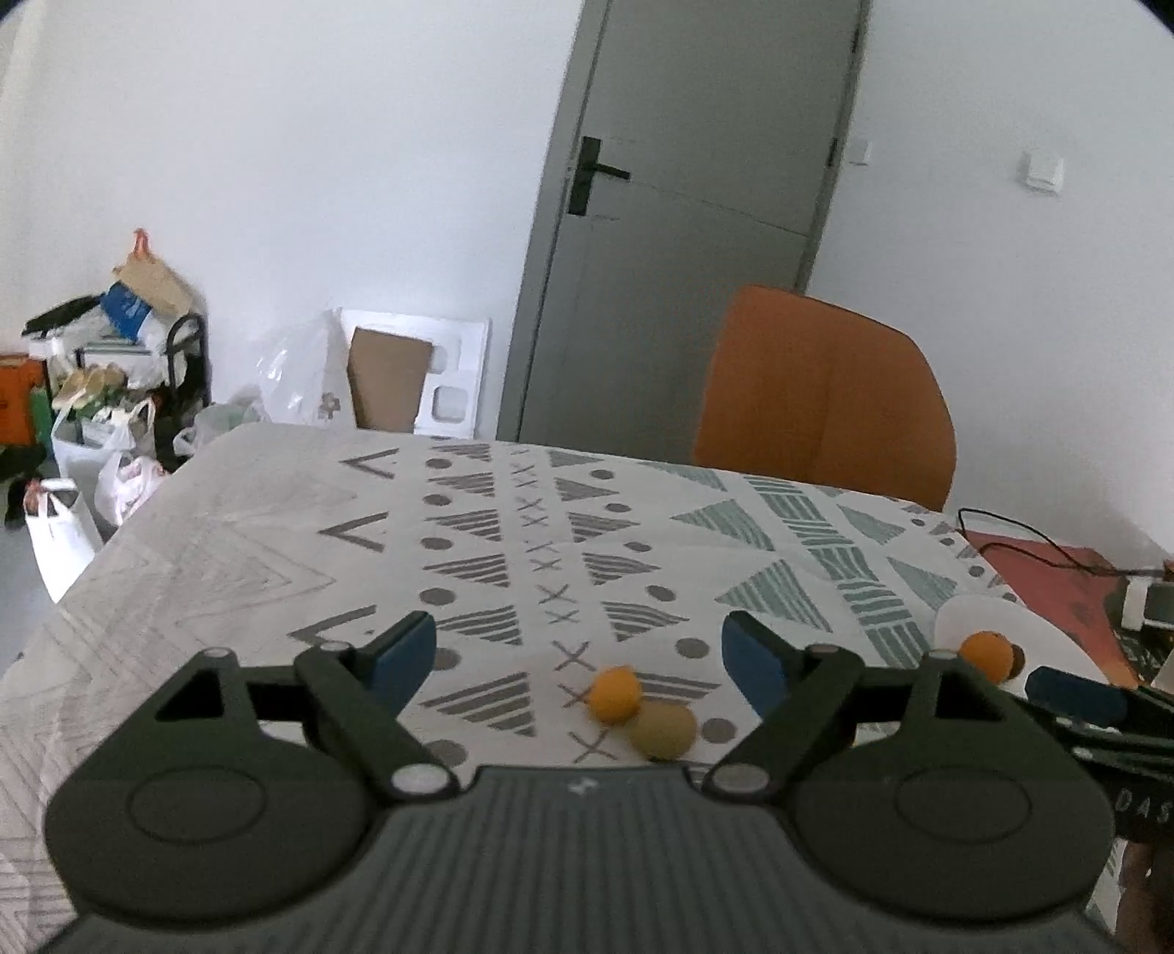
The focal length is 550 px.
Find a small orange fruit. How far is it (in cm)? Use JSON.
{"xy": [613, 697], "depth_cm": 22.4}
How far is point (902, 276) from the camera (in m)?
1.153
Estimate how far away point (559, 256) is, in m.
1.459
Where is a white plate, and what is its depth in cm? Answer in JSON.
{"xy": [963, 614], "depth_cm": 29.7}
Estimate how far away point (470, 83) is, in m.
1.169
